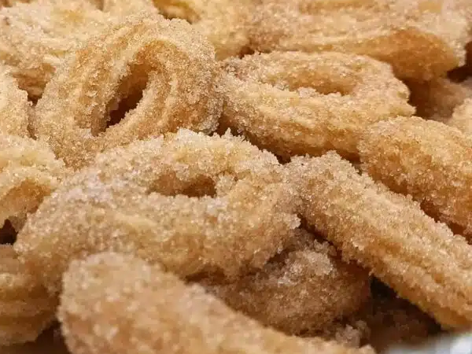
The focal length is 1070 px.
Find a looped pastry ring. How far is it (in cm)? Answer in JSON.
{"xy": [167, 208], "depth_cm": 25.4}
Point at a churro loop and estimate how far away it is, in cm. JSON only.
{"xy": [191, 347], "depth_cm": 22.1}
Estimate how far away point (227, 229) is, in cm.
25.1
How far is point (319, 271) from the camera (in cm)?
26.5
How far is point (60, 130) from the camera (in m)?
0.29
